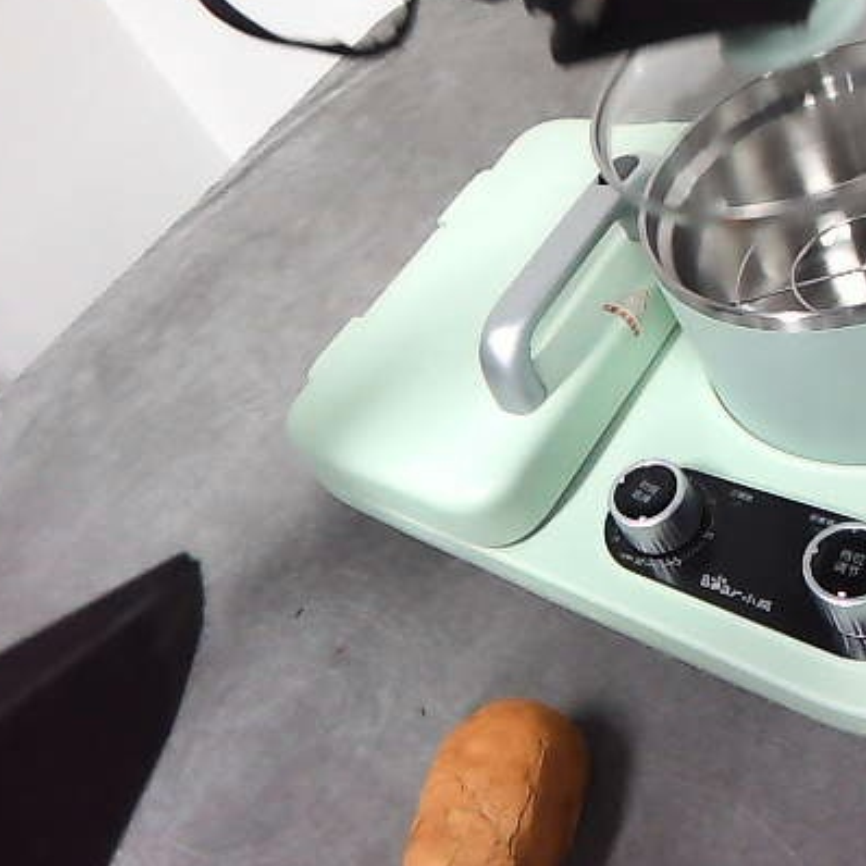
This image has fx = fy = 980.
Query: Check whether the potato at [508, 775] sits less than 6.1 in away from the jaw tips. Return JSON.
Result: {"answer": false}
